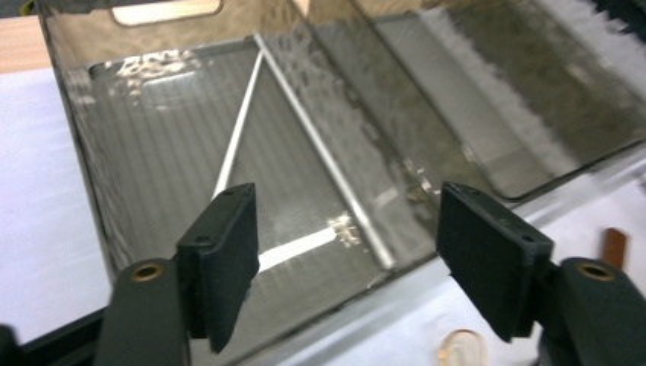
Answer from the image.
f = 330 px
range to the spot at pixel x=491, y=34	321 mm
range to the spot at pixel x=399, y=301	224 mm
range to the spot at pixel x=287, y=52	275 mm
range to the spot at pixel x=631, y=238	291 mm
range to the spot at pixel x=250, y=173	248 mm
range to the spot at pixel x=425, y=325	220 mm
